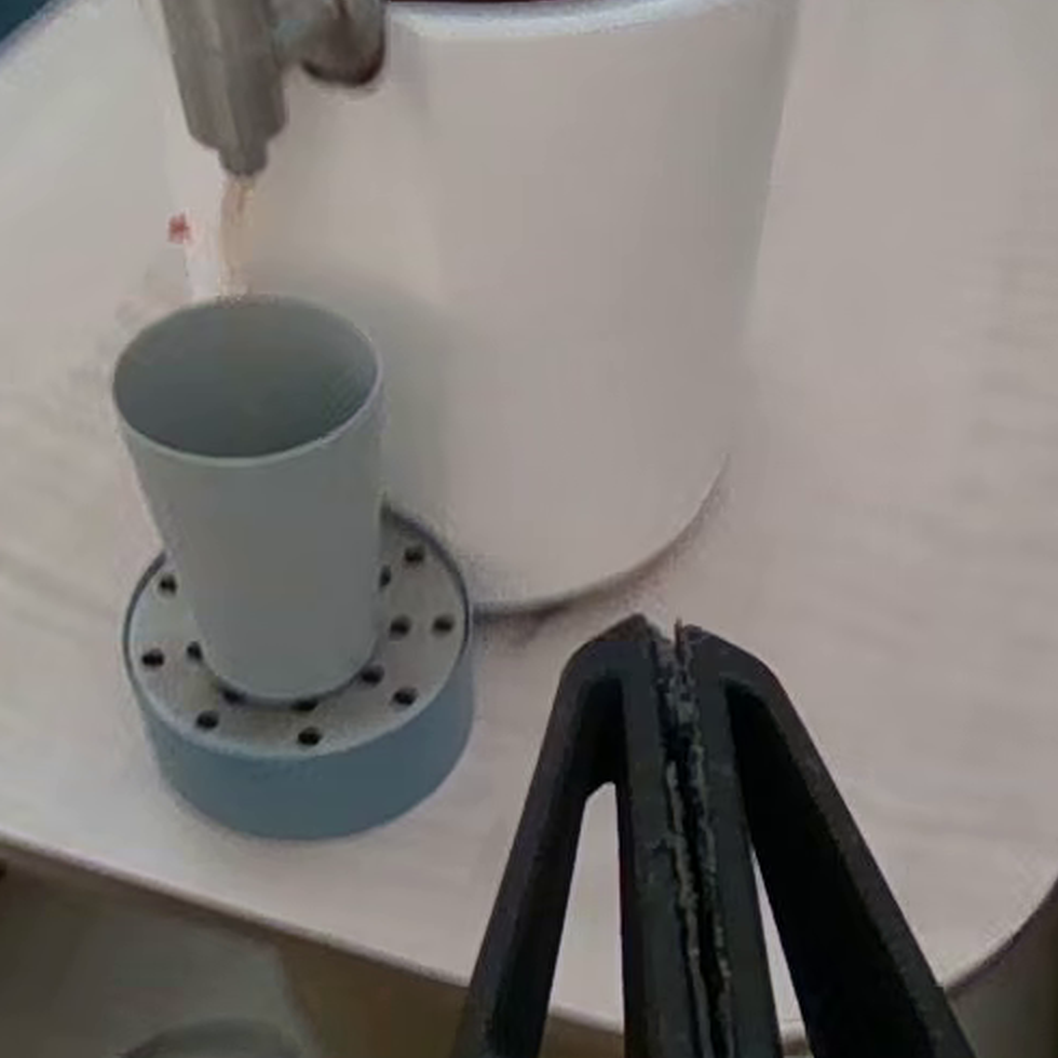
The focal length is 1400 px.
what depth is the round perforated drip tray at (303, 694) at
Roughly is fine.
About 461 mm.
What's the grey-blue cup at (255, 517)'s width? Roughly is fine.
About 69 mm.
Give the depth of the grey-blue cup at (255, 517) relative to the camera. Roughly is fine.
About 389 mm.
how big is the grey-blue cup at (255, 517) lengthwise
Roughly is fine.
About 126 mm.
